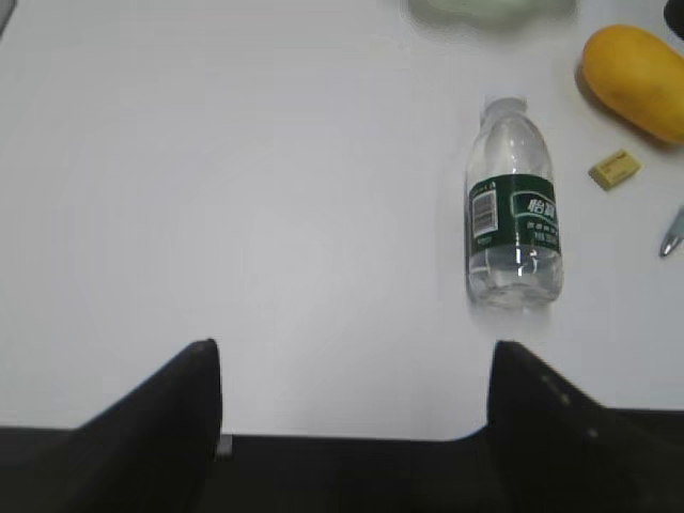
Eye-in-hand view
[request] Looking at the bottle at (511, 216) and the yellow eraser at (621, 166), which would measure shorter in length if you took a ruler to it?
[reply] yellow eraser
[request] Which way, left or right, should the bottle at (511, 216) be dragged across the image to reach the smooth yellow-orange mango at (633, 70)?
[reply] right
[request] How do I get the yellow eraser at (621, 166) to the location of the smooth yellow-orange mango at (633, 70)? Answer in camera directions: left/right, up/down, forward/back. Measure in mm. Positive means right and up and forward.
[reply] 9, 76, 0
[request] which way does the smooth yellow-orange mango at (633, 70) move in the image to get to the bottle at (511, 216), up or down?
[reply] down
